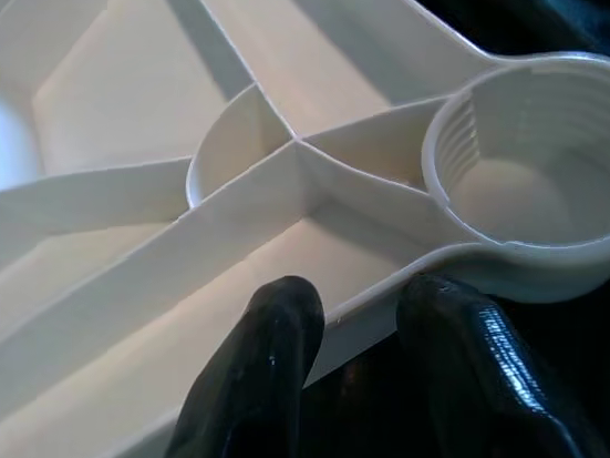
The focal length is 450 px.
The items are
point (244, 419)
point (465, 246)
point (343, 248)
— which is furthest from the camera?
point (343, 248)

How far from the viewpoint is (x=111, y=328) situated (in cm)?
14.8

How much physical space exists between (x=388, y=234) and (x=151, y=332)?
82 millimetres

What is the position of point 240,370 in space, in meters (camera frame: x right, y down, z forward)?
(-0.009, 0.021, 0.065)

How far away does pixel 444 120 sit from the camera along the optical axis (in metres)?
0.118

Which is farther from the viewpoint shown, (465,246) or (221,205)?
(221,205)

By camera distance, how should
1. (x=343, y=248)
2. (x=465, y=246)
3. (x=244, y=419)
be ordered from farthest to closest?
(x=343, y=248) → (x=465, y=246) → (x=244, y=419)

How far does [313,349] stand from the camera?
8.7 cm

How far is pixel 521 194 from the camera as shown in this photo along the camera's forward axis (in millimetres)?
118

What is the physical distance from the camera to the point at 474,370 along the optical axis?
62 mm

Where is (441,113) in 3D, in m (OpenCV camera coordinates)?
(0.036, -0.030, 0.118)

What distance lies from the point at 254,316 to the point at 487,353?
38 mm

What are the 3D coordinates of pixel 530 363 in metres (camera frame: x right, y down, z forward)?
(0.032, 0.019, 0.061)

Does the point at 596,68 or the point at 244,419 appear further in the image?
the point at 596,68

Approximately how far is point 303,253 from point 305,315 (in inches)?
2.19

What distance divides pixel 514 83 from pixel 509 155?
21mm

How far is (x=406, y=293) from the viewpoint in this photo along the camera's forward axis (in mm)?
90

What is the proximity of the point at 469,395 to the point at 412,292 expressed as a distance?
0.091 ft

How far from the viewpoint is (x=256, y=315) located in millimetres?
78

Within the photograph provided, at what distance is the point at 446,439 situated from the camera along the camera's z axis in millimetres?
71

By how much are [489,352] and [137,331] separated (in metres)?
0.118

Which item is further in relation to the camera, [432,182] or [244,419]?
[432,182]

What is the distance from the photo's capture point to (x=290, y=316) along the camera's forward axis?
0.080 meters
